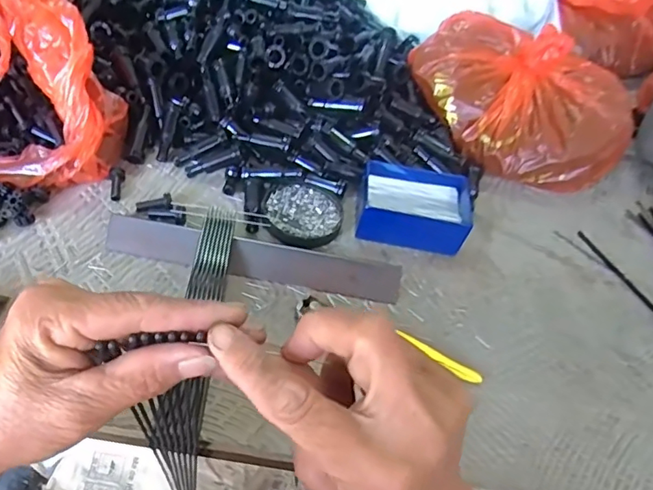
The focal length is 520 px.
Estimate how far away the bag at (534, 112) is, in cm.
62.9
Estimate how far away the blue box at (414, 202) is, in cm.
55.6
